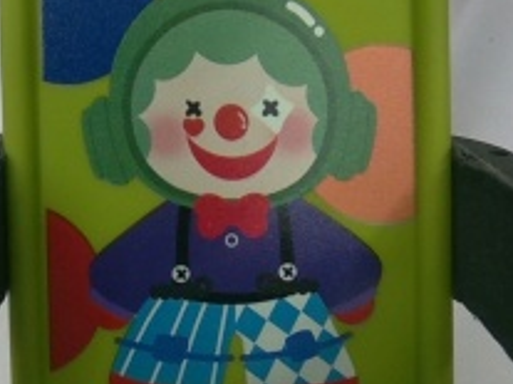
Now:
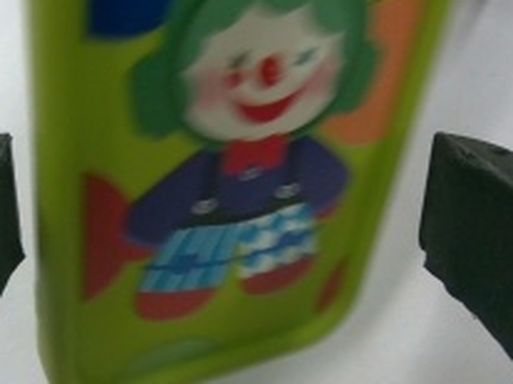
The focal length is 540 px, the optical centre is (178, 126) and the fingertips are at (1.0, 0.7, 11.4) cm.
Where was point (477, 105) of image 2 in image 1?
[476, 71]
